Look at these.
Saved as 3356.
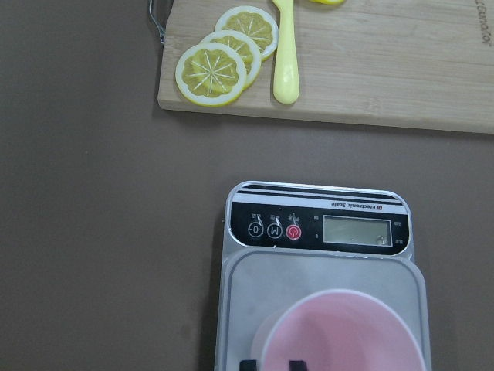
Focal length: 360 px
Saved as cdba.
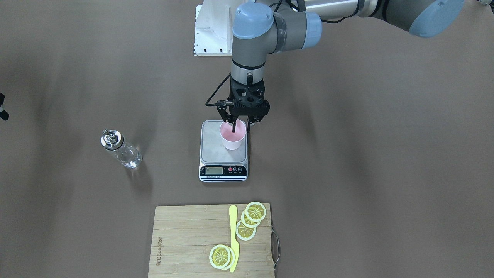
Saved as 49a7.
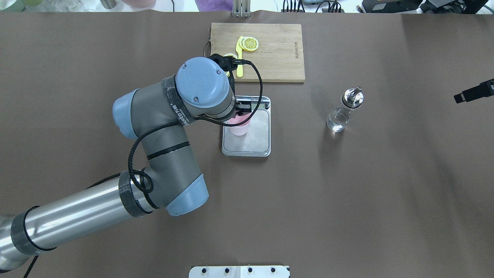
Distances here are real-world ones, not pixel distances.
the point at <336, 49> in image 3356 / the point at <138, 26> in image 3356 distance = 7.3 in
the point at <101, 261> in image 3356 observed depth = 10.9 in
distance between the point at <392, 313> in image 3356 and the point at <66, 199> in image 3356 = 9.8 in
